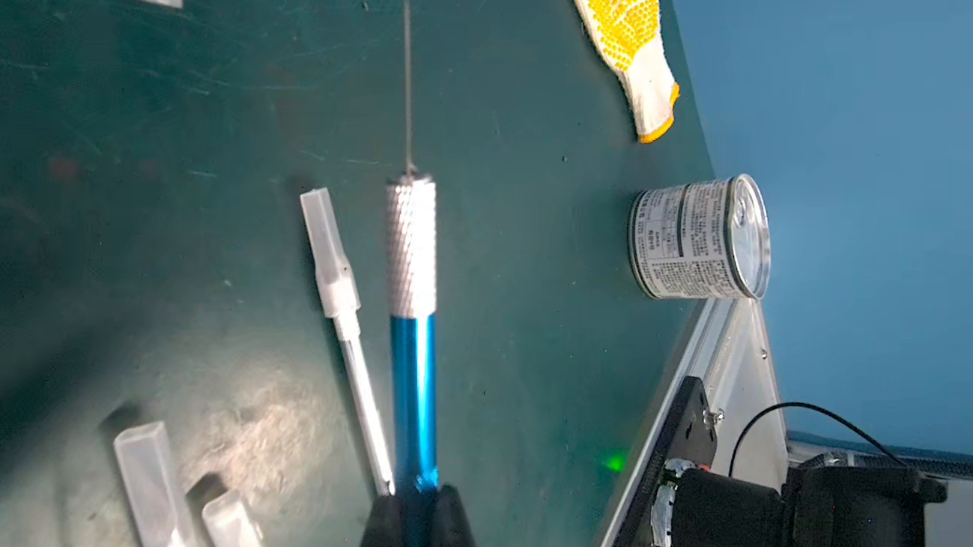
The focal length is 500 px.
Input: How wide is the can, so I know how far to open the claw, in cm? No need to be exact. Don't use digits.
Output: Nine centimetres.
